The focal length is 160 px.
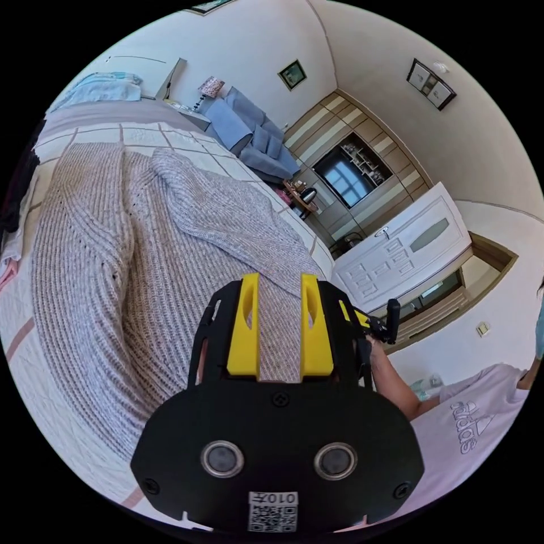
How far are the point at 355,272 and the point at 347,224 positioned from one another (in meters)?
1.812

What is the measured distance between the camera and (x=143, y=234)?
0.557ft

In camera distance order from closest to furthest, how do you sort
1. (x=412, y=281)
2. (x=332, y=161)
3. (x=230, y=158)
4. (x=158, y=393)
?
(x=158, y=393) → (x=230, y=158) → (x=412, y=281) → (x=332, y=161)

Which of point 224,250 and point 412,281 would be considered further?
point 412,281

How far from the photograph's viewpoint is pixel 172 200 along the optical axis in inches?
9.23

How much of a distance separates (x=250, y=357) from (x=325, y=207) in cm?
388.3

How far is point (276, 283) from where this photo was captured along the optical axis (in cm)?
30.0

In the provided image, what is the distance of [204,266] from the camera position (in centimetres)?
22.0

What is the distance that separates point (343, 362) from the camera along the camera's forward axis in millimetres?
62

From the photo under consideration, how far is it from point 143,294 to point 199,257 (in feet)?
0.330

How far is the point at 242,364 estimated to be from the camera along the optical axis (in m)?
0.064

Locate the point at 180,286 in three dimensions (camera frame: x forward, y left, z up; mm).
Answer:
(176, 114, -11)

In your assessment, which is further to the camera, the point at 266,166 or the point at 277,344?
the point at 266,166

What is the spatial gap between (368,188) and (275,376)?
13.282 feet

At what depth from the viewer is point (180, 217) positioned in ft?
0.754

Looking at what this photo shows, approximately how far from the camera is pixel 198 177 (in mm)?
337

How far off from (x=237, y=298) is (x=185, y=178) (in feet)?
1.094

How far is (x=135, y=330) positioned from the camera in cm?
11.8

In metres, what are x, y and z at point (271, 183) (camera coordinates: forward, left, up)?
(2.736, 0.049, 1.801)

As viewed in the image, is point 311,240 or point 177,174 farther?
point 311,240

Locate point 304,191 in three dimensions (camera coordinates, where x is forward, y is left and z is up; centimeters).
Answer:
(209.0, -43.8, 124.2)

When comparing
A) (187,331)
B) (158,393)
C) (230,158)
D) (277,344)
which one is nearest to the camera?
(158,393)

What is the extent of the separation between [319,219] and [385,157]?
2.191m
